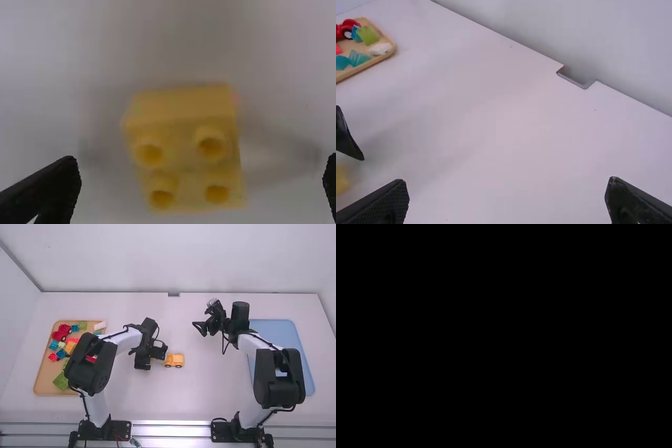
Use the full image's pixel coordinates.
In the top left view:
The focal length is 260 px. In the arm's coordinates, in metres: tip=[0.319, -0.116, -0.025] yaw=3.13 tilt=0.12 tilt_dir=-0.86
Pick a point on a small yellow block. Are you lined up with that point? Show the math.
Small yellow block: pixel (186, 146)
Going straight down, the gripper lands at: (202, 169)
Offset right in the image ≈ -0.002 m
Offset up in the image ≈ 0.024 m
Image right, in the arm's axes = (cos(yaw), sin(yaw)) = (cos(3.13), sin(3.13)) = (-1.000, 0.012)
Image up, in the arm's axes = (-sin(yaw), cos(yaw)) = (-0.012, -1.000)
Move = offset right · image right + offset up · image up = -0.002 · (-1.000, 0.012) + 0.024 · (-0.012, -1.000) = (0.002, -0.024) m
New position = tip + move = (0.319, -0.116) + (0.002, -0.024) = (0.321, -0.140) m
Length of the move = √(0.002² + (-0.024)²) = 0.024 m
Lined up (within 0.02 m)? 0.024 ≥ 0.02, so no
